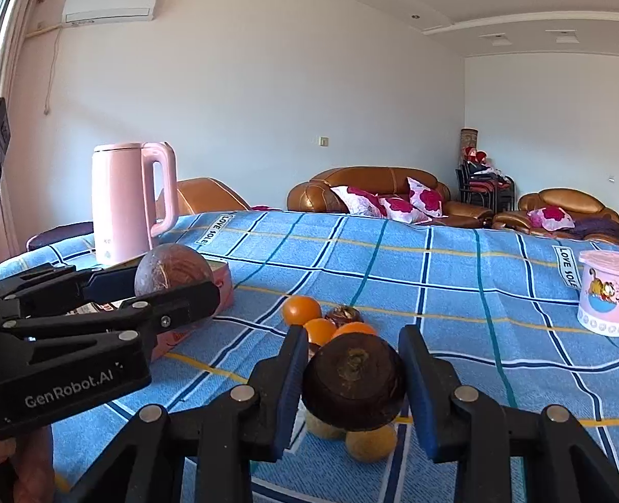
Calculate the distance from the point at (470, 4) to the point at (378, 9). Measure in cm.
107.5 centimeters
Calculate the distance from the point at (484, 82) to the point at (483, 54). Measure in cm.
48.1 centimeters
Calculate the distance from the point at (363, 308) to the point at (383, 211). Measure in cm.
229.0 centimeters
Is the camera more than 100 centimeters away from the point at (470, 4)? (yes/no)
yes
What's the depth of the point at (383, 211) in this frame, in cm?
253.2 centimeters
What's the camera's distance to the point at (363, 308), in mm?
344 millimeters
